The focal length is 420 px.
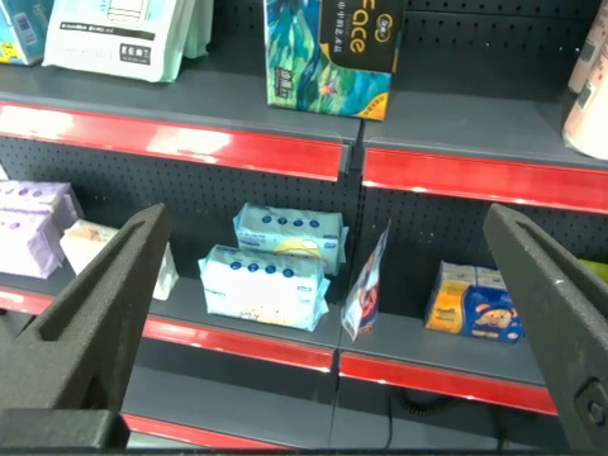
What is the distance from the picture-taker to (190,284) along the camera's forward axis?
822 mm

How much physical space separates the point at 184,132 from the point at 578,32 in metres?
0.556

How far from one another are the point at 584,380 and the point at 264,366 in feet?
3.513

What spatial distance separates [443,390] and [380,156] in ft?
1.522

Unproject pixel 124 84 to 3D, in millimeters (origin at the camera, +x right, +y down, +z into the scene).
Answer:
(-225, -180, 520)

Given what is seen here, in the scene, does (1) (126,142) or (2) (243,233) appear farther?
(2) (243,233)

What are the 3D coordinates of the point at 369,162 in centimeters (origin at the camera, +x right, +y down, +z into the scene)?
(6.7, -6.7, 43.2)

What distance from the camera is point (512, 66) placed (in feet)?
1.927

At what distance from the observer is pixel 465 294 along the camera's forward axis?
2.156 feet

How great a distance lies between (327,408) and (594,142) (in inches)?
32.91

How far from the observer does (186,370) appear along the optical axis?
3.546 ft

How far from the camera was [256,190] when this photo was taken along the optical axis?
82.2 cm

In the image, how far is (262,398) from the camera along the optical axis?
1.033 metres

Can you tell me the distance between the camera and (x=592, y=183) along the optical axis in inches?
15.86

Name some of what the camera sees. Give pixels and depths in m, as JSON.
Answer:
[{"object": "small yellow-and-blue box", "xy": [475, 304], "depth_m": 0.669}]

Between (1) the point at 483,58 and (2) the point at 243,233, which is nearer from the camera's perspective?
(1) the point at 483,58

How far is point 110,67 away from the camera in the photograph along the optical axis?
519 mm

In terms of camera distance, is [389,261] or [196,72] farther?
[389,261]
